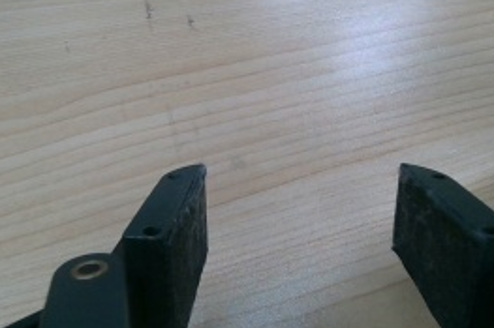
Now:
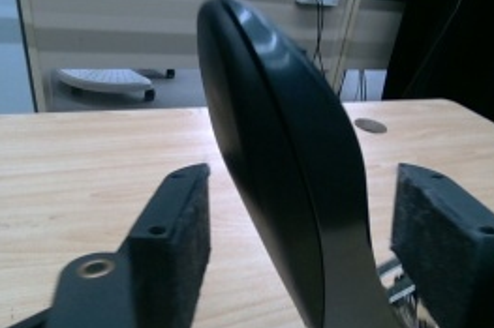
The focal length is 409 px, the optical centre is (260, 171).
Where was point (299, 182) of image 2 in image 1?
moved
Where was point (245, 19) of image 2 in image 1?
moved
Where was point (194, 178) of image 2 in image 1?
on the gripper
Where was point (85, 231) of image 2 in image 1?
out of view
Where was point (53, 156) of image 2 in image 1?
out of view
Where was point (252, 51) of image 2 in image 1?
moved
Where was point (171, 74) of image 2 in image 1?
out of view
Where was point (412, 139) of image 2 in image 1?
out of view
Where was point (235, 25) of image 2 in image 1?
moved
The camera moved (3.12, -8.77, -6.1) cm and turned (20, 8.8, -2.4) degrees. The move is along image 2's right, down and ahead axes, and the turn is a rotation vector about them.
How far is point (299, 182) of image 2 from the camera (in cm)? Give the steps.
Match in image 1: it moved, so can't triangulate
Depth ≈ 7.2 cm
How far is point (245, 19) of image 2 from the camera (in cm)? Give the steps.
Match in image 1: it moved, so can't triangulate
Depth ≈ 6.9 cm
